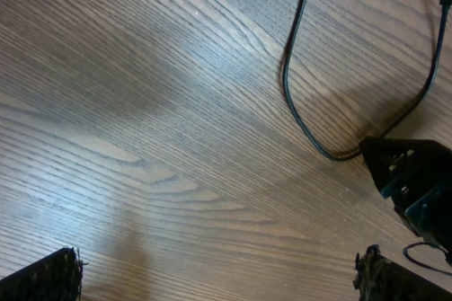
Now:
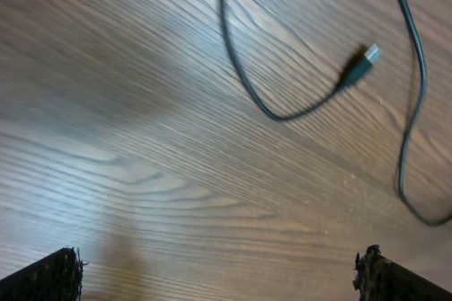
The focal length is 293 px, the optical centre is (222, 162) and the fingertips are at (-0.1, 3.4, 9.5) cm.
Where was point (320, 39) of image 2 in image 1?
[320, 65]
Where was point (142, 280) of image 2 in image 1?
[149, 276]
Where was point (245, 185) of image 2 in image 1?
[250, 192]
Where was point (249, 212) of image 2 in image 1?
[252, 217]
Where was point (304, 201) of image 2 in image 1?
[302, 210]
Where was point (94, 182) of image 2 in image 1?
[117, 181]
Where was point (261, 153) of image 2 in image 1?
[265, 163]
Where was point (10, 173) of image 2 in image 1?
[46, 168]
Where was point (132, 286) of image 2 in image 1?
[140, 281]
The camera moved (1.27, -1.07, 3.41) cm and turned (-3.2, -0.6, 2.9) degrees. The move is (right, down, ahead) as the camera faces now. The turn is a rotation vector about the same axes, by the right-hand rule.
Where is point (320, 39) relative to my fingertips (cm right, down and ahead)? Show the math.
Same point in image 1: (320, 65)
Lens distortion: small
Without the rotation = (320, 65) rotated by (3.2, 0.6, -2.9) degrees = (320, 41)
Disparity in y = 41 - 39 = 2 px, too small to triangulate
Estimated depth ~ 25.2 cm
Right of the camera = (x - centre x) * depth / focal length = (320 - 222) * 25.2 / 293 = 8.4 cm
Down from the camera = (y - centre y) * depth / focal length = (39 - 162) * 25.2 / 293 = -10.6 cm
Offset = (right, down, depth) - fingertips = (8.4, -10.6, 25.2) - (-0.1, 3.4, 9.5) = (8.5, -14.0, 15.7) cm
If I closed now, would that point be between the fingertips? no
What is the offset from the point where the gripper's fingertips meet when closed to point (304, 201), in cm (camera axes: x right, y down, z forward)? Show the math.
Same point in image 1: (302, 210)
Lens distortion: small
Without the rotation = (302, 210) rotated by (3.2, 0.6, -2.9) degrees = (307, 189)
Disparity in y = 189 - 201 = -12 px
Pixels from centre = 189 - 162 = 27 px
Depth = (focal length * move down - pixels from centre * move ahead) / disparity = (293 * (-1.07) - 27 * 3.41) / (-12) = (-313.51 - 92.07) / (-12) = -405.58 / (-12) = 33.8 cm
Right of the camera = (x - centre x) * depth / focal length = (304 - 222) * 33.8 / 293 = 9.5 cm
Down from the camera = (y - centre y) * depth / focal length = (201 - 162) * 33.8 / 293 = 4.5 cm
Offset = (right, down, depth) - fingertips = (9.5, 4.5, 33.8) - (-0.1, 3.4, 9.5) = (9.6, 1.1, 24.3) cm
If I closed now, would that point be between the fingertips? no
